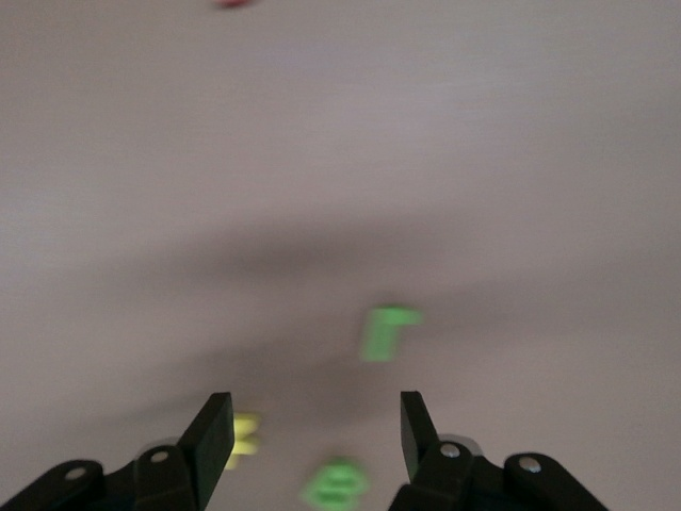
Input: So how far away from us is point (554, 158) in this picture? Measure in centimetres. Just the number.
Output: 20.3
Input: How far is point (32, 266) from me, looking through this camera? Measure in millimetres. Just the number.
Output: 224
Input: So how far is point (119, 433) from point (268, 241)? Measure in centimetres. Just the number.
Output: 14.8
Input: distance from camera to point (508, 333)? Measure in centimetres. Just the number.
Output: 22.4
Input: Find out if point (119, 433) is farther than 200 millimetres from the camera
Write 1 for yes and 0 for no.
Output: 1
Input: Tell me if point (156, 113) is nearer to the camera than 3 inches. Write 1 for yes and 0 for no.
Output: 0
